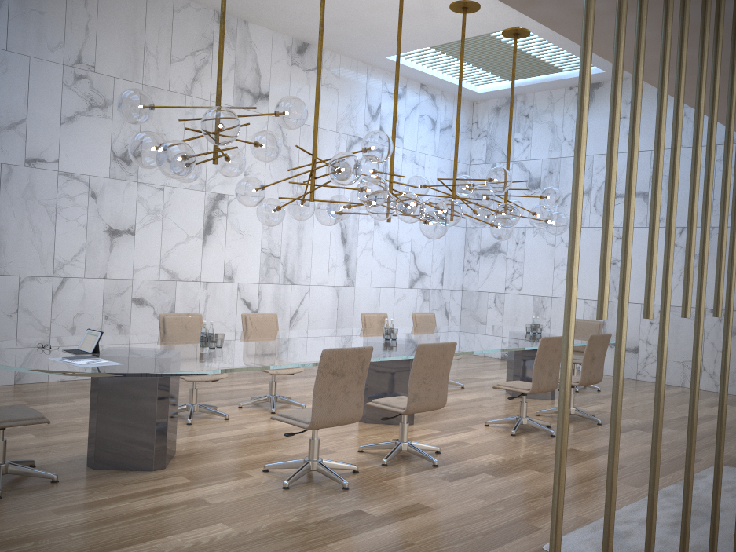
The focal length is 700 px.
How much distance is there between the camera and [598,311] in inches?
58.8

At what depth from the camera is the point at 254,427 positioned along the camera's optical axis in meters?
6.55

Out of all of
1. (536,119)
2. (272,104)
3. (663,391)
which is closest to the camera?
(663,391)

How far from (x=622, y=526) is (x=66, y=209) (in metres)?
6.93

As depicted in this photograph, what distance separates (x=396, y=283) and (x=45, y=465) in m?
8.11

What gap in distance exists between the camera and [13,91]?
7.82 m

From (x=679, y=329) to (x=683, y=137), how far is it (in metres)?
3.03

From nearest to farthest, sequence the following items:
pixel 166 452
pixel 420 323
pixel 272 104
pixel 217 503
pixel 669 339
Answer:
1. pixel 217 503
2. pixel 166 452
3. pixel 420 323
4. pixel 272 104
5. pixel 669 339

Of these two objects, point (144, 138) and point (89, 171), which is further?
point (89, 171)

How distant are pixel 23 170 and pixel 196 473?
4.75 metres

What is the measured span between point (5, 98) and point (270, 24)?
12.7 ft

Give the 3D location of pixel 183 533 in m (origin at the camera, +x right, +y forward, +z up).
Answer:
(-1.04, 3.91, -1.45)

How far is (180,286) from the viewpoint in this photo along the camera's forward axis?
9420 millimetres

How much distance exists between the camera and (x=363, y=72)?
38.3ft

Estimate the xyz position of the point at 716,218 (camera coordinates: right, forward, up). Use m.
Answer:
(5.30, 10.62, 0.87)

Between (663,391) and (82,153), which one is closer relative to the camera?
(663,391)

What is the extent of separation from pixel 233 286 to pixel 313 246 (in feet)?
5.29

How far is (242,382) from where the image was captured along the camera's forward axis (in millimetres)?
9024

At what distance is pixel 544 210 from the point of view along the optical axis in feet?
26.4

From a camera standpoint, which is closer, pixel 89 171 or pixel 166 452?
pixel 166 452

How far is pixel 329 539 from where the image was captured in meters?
3.95

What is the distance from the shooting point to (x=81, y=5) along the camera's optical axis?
27.3 feet

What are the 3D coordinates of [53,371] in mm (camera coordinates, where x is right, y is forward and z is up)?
(-1881, 4157, -569)
